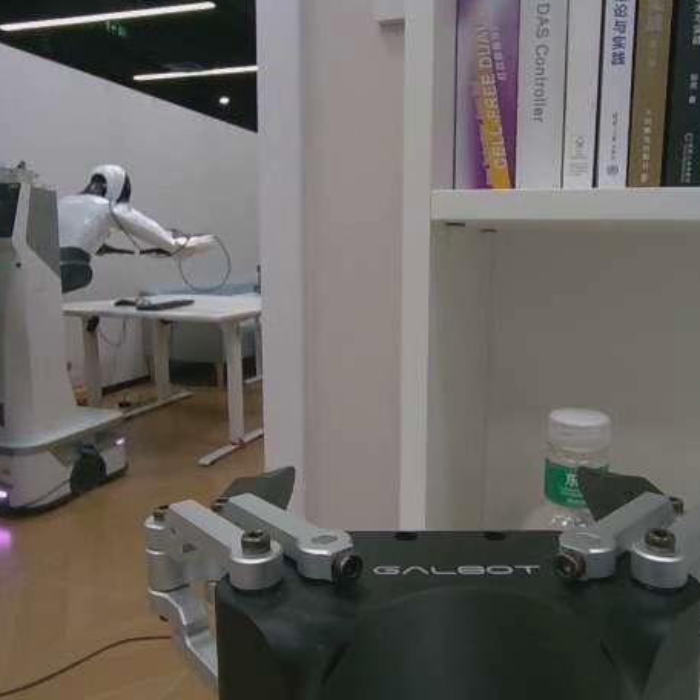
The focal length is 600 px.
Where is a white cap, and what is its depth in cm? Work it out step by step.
Position in the image: (582, 430)
Edge pixels: (548, 429), (610, 429)
Apparent span = 610 - 548 = 62 px
Real span ≈ 3.8 cm
Depth = focal length · real span / apparent span = 600 · 3.8 / 62 = 36.8 cm
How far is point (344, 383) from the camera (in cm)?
67.6
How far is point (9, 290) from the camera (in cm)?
220.4
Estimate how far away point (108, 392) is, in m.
3.927
